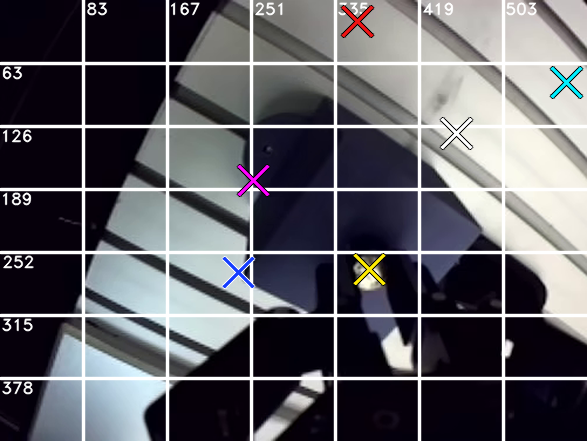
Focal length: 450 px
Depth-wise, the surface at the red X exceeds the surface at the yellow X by 3.2 cm.
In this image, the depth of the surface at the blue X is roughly 27.1 cm.
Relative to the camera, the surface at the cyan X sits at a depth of 21.7 cm.
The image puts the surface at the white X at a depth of 23.2 cm.
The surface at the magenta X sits 23.0 cm from the camera.
